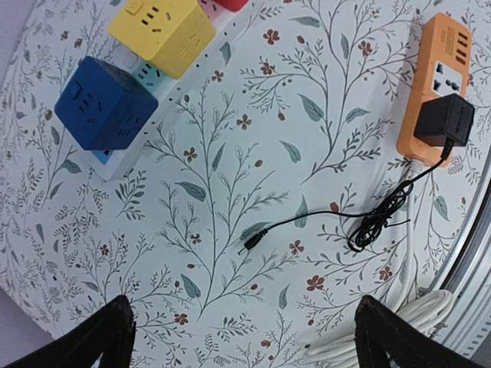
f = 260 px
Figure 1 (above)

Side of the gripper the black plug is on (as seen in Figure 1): right
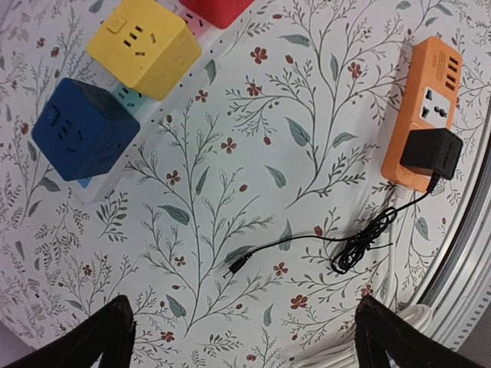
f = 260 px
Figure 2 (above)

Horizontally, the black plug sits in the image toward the right.
